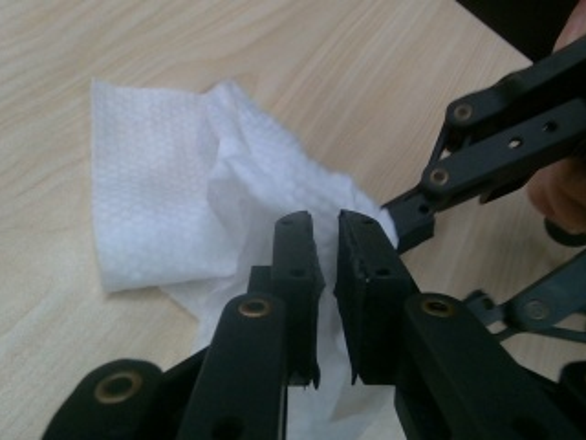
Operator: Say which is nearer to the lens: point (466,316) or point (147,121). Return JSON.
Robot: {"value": "point (466,316)"}
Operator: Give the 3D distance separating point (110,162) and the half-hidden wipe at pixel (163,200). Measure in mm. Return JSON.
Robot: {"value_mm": 24}
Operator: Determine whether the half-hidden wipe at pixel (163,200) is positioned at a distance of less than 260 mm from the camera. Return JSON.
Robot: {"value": true}
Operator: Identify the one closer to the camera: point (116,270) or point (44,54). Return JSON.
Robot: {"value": "point (116,270)"}
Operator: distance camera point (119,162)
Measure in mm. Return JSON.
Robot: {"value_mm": 149}
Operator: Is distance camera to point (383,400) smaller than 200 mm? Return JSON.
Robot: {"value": true}
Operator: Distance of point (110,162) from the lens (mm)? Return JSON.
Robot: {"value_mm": 147}
